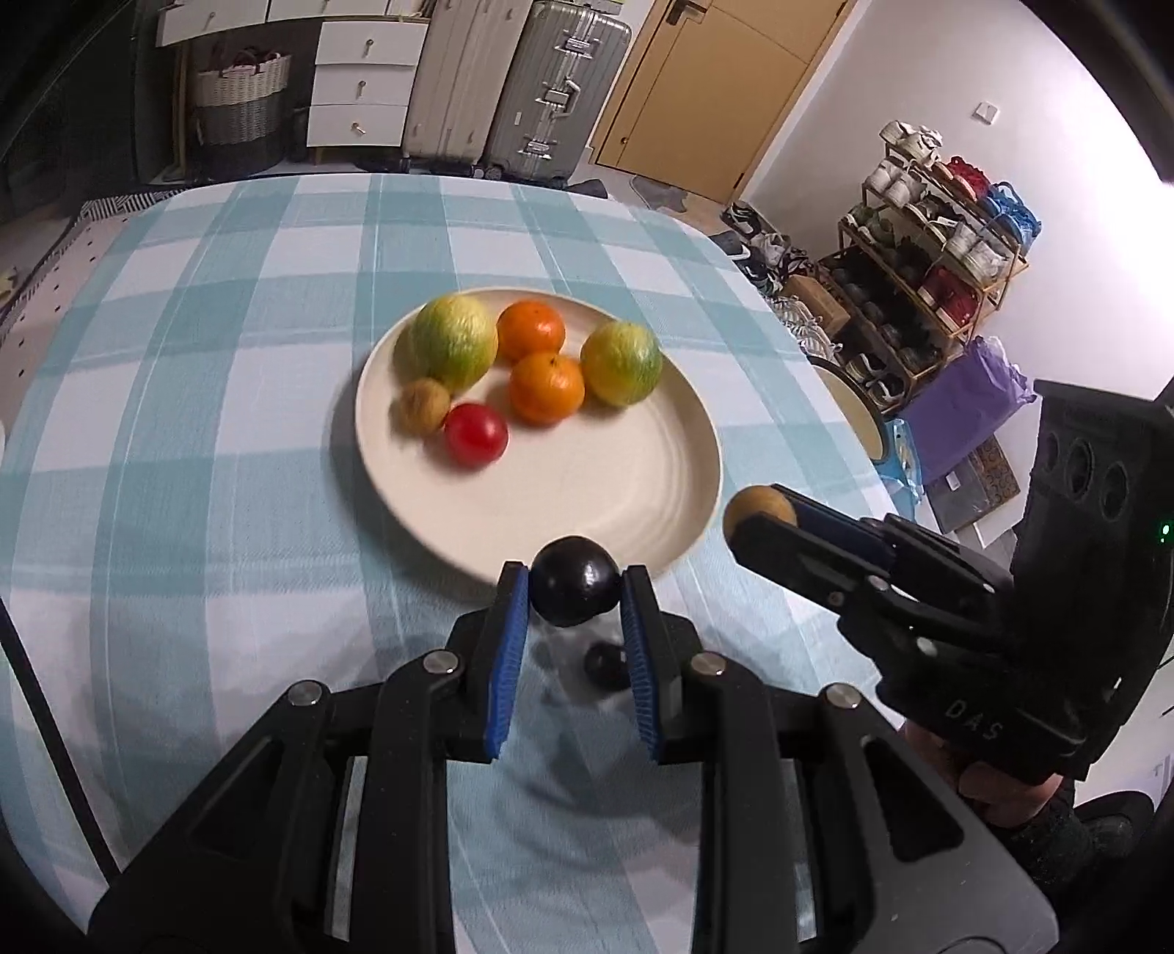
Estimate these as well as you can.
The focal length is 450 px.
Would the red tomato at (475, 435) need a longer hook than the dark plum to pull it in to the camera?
Yes
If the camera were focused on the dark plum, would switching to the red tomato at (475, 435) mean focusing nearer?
No
